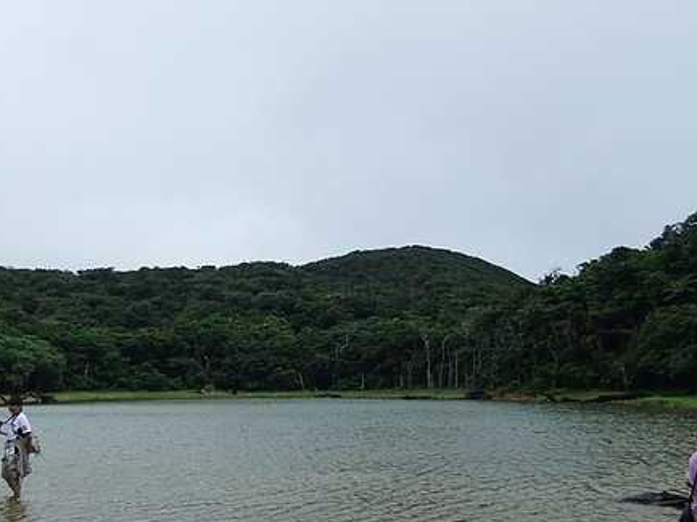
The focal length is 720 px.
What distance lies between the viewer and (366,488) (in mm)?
16322

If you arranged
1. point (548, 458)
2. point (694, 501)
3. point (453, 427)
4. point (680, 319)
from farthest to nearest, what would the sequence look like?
point (680, 319) → point (453, 427) → point (548, 458) → point (694, 501)

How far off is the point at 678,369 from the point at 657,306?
1719 centimetres

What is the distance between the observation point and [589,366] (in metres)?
74.9

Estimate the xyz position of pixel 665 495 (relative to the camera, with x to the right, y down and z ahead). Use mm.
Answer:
(6142, 4538, 13684)

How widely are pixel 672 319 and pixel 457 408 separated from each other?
2022cm

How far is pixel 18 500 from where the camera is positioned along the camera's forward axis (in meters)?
15.2

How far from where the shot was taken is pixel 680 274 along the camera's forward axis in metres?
75.1

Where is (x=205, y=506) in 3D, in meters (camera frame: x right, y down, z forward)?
(-2.86, 4.92, 14.45)

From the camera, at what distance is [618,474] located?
1780cm

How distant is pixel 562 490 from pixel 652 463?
597cm

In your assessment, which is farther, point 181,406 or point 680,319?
point 181,406

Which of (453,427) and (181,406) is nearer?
(453,427)

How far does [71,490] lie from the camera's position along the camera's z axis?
16634 millimetres

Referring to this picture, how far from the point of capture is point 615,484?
53.2 ft

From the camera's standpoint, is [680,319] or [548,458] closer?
[548,458]

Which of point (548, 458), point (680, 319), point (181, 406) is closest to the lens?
point (548, 458)

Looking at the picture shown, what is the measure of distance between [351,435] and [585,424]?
12.7 metres

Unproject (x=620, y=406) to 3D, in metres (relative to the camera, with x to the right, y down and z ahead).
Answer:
(21.42, 11.48, 55.86)

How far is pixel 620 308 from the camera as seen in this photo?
248 ft

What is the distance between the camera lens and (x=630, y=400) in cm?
6048

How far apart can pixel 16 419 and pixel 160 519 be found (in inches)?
177

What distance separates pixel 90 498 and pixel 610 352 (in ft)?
226
